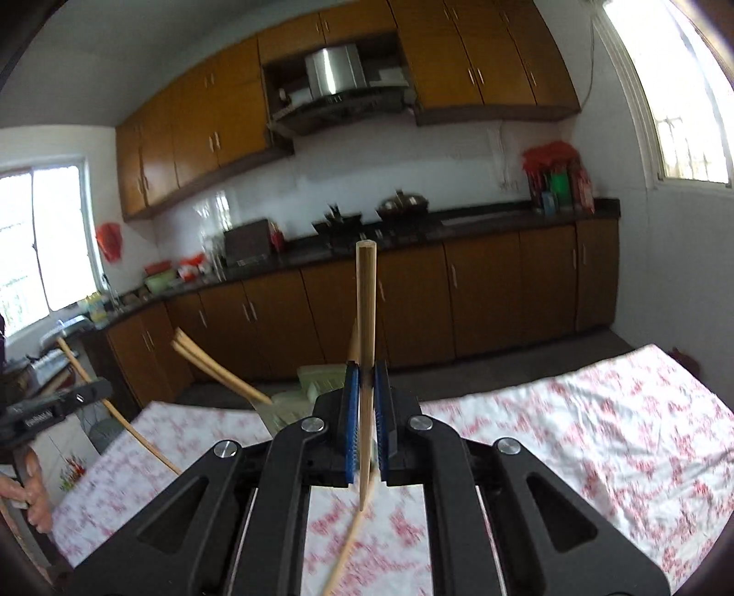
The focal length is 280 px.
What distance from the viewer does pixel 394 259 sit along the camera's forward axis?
4.595ft

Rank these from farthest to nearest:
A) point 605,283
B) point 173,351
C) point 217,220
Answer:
point 217,220
point 173,351
point 605,283

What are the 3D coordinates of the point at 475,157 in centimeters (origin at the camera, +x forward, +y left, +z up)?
(167.6, -75.4, 97.0)

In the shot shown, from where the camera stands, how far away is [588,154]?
1.25 m

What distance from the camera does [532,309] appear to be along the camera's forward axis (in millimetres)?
1389

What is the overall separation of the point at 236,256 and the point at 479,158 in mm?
1924

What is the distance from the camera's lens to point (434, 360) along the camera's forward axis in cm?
156.6

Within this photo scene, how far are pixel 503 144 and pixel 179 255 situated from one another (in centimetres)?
282.6

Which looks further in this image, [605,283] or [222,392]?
[222,392]

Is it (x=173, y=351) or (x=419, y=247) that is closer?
(x=419, y=247)

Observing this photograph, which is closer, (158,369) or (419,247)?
(419,247)

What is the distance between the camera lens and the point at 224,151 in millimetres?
1491

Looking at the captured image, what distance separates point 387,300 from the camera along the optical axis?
1473 millimetres

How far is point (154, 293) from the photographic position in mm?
1873

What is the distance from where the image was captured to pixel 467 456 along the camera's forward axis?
0.06 meters

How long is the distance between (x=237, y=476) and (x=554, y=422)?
433 millimetres

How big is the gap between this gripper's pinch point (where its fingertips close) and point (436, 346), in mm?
1476

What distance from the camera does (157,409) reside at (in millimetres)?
530

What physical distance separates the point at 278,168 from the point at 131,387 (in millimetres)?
1817

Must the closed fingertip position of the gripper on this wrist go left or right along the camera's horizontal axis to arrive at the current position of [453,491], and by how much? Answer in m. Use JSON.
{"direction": "right", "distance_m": 0.019}

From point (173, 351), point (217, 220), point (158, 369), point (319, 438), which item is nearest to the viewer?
point (319, 438)

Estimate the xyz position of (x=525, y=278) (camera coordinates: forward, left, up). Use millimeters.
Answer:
(1343, -849, 103)

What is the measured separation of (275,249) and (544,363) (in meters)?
1.93

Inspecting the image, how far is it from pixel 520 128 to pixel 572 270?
110.2 cm

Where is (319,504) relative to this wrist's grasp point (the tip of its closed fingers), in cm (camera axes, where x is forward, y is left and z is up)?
(16.0, 6.1, -22.8)

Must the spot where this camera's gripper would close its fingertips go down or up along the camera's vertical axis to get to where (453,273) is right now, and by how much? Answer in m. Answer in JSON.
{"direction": "up", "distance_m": 0.157}

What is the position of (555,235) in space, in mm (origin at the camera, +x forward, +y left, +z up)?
(1243, -1007, 330)
